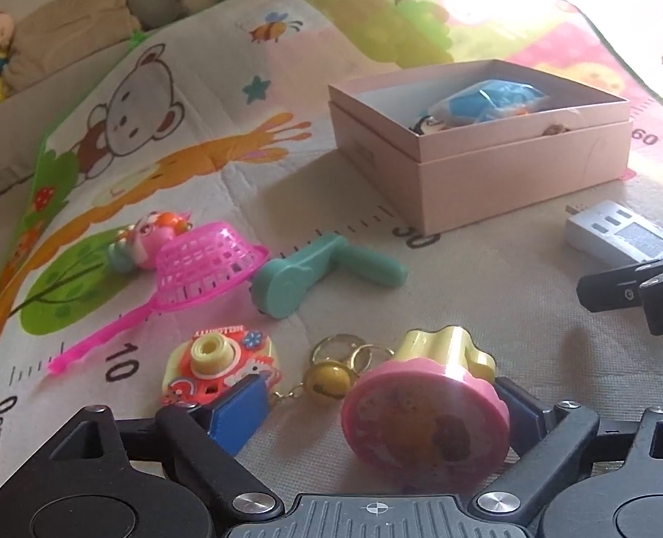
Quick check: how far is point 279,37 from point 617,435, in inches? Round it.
25 in
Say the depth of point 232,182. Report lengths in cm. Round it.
39 cm
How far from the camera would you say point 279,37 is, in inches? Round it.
22 in
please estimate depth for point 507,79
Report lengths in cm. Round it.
39 cm
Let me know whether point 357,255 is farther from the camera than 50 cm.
no
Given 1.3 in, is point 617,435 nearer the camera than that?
no
